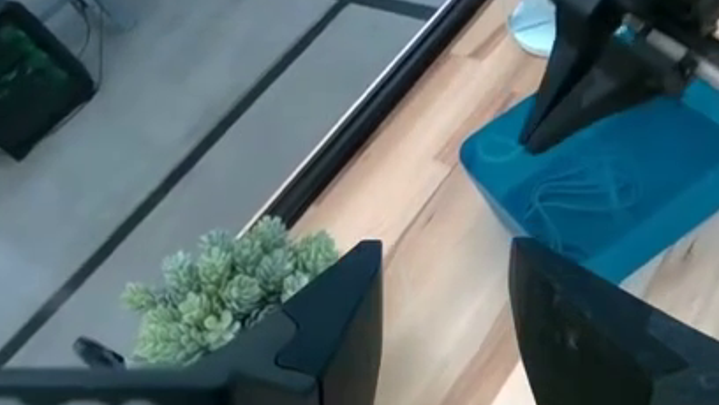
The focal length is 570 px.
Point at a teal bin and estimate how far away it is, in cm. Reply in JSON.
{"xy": [608, 196], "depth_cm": 34.5}
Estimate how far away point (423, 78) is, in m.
0.56
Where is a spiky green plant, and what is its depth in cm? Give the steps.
Position in the image: (231, 282)
Endpoints: (136, 342), (288, 236)
Size in pixels = √((288 − 136)² + (342 − 236)²) = 185 px
Physical size ≈ 10.3 cm
Depth = focal length × physical size / size in pixels = 570 × 10.3 / 185 = 31.7 cm
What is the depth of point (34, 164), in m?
2.43
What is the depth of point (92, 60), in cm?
279.5
